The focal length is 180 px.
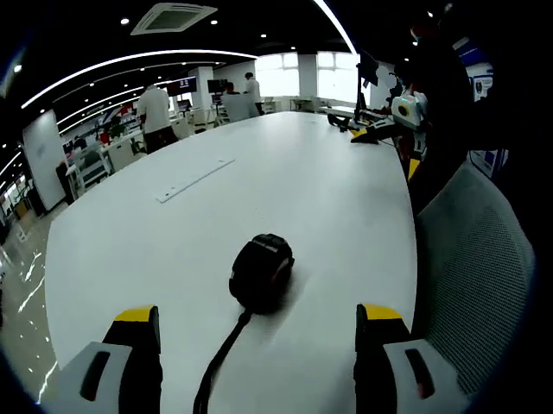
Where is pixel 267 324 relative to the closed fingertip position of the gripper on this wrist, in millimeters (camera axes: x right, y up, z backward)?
(-1, -73, -84)

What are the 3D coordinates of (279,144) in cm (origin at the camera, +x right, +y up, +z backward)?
(5.9, 31.0, -72.7)

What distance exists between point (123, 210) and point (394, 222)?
698mm

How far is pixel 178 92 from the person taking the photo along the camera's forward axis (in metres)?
2.653

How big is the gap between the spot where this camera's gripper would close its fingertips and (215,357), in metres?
0.127

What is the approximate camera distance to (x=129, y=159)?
2358 mm

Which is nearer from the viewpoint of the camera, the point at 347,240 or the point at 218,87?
the point at 347,240

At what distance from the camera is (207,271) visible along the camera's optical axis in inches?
10.45

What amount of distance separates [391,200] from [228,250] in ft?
1.348

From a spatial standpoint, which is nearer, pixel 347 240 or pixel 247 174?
pixel 347 240

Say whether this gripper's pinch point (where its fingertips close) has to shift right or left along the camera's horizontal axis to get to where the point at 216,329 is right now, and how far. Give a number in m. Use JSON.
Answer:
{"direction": "left", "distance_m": 0.065}

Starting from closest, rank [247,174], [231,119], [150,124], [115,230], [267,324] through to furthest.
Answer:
[267,324], [115,230], [247,174], [231,119], [150,124]

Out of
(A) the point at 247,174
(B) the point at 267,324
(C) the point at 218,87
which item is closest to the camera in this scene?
(B) the point at 267,324

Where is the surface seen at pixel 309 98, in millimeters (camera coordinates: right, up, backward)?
(1203, 3242, -4104)

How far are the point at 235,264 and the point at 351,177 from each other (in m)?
0.445

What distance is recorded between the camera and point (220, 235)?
32.4 cm

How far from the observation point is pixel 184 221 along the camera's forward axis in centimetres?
36.0

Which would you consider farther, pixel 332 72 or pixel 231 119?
pixel 332 72

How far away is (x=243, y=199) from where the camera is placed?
0.410 metres

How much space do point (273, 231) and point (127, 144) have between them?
326.8cm

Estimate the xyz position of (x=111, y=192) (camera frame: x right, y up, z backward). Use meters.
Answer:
(-0.592, 0.098, -0.515)

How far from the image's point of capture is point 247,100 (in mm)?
1568

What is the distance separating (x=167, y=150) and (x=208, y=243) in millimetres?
771

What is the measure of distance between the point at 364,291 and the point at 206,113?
5513 millimetres

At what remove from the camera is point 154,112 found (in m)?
1.961

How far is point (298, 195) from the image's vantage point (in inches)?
16.33

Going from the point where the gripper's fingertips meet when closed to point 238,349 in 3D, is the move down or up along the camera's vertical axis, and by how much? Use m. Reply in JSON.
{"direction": "down", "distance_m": 0.097}
